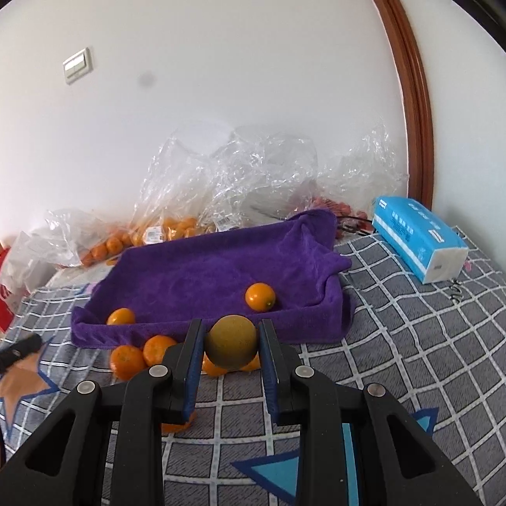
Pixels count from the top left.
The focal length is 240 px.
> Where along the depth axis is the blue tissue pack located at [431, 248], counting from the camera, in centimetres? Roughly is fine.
Roughly 21cm from the viewpoint.
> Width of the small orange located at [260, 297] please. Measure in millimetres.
It's about 35mm across.
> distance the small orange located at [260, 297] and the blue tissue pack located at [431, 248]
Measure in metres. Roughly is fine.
Close to 0.22m.
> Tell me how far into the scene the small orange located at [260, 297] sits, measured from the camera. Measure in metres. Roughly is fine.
Depth: 0.26m.
